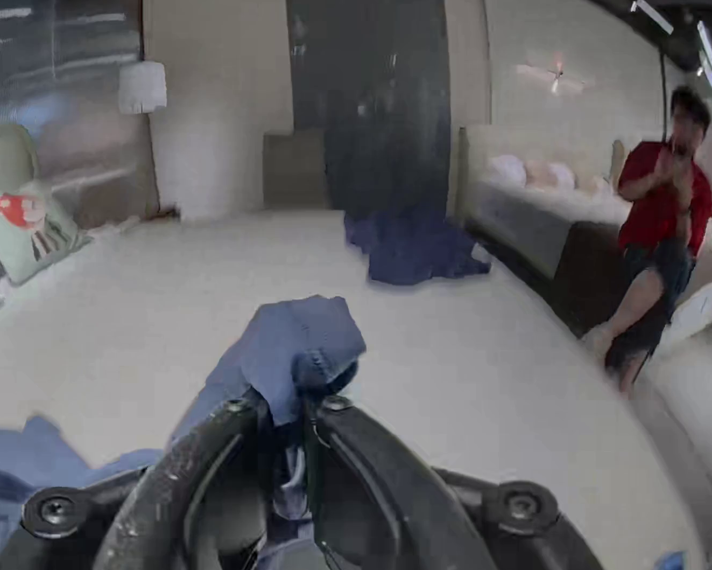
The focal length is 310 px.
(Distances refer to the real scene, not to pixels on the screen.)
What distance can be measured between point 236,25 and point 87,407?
2.908 meters

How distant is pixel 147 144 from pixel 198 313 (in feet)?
8.321

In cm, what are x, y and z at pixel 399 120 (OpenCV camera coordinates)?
(43.6, -143.1, 246.5)

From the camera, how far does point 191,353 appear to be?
1.420ft

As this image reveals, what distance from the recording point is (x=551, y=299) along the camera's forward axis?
1576 mm

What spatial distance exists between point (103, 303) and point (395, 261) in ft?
2.291

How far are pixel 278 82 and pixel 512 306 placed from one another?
2517mm

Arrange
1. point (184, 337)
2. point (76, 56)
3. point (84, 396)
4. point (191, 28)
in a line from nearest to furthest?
point (84, 396) → point (184, 337) → point (76, 56) → point (191, 28)

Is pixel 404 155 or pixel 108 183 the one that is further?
pixel 404 155

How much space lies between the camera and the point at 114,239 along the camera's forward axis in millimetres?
914

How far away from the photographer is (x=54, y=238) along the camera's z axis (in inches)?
27.71

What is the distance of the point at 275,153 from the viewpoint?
5.365ft

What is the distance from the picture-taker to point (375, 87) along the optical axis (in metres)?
2.295

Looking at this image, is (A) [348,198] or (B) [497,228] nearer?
(B) [497,228]

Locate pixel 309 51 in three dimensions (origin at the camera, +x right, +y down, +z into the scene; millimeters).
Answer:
(-297, -1958, 2067)

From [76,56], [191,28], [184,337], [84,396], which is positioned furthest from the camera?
[191,28]

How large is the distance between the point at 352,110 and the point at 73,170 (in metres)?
2.227

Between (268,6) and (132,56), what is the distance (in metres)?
1.288

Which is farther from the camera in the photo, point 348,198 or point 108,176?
point 348,198

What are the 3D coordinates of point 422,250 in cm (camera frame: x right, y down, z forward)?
(17.2, -8.5, 77.9)

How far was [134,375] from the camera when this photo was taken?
1.215 ft

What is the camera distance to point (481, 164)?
2483mm

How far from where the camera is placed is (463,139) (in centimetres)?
250.3
